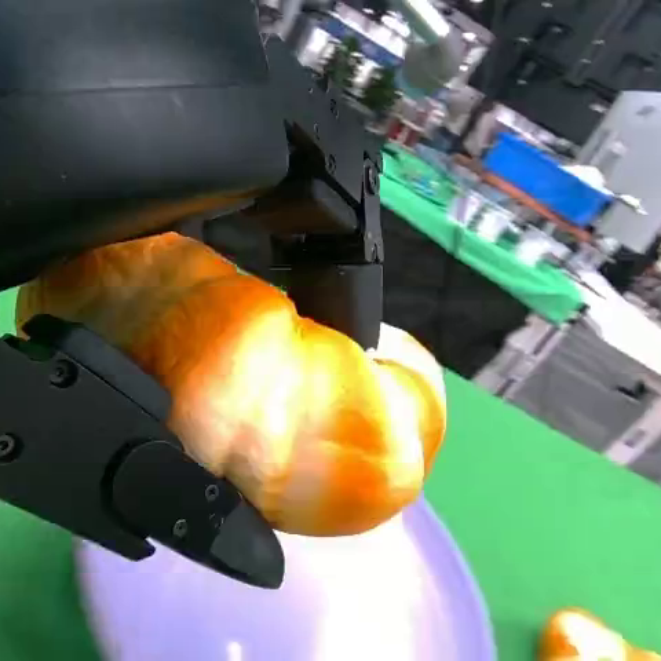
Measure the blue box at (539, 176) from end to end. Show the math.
True span ≈ 24.1 cm
Endpoints: (493, 147), (598, 213)
Span in the image = √((598 - 493)² + (213 - 147)²) = 124 px
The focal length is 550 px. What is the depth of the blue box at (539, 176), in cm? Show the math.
Distance from the camera = focal length · true span / span in the image = 550 · 24.1 / 124 = 106.9 cm
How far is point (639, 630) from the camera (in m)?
0.359
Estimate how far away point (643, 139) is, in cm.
136.8
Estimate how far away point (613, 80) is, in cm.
212.5
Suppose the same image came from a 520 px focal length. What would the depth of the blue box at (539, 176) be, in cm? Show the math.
Distance from the camera = focal length · true span / span in the image = 520 · 24.1 / 124 = 101.1 cm
